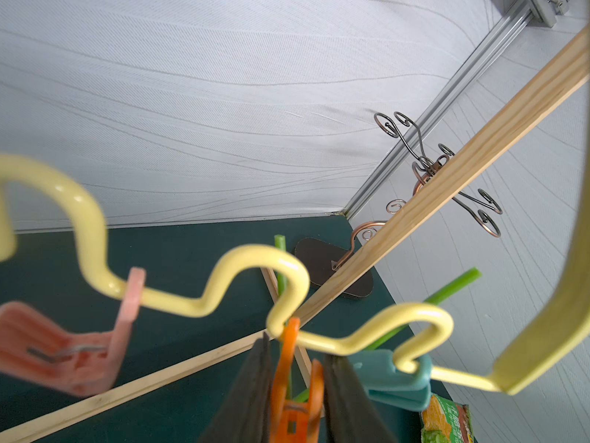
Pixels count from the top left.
Query: please estimate depth for pixel (151, 256)
Reply in plain English.
Result: That's 17.1 inches.
Query: Let me know the depth of the orange clothespin at pixel (282, 382). Reply in plain English.
Result: I'd estimate 3.2 inches.
Query: What depth does the camera see pixel (24, 44) at? Reply in plain English.
Result: 9.4 inches.
Query: How far away from the viewer does pixel (330, 287) sit? Reply in plain English.
Result: Looks like 13.7 inches.
Query: Give the depth of pixel (346, 104) relative to the camera. Reply in plain English.
Result: It's roughly 17.6 inches from the lens.
Query: Need depth of pixel (445, 274) from the camera. Reply in plain English.
Result: Estimated at 22.5 inches.
Query: what depth is pixel (402, 144) at
Reply in plain English.
Result: About 23.4 inches.
Query: Quick one: depth of pixel (514, 116)? Reply in plain English.
Result: Around 7.5 inches.
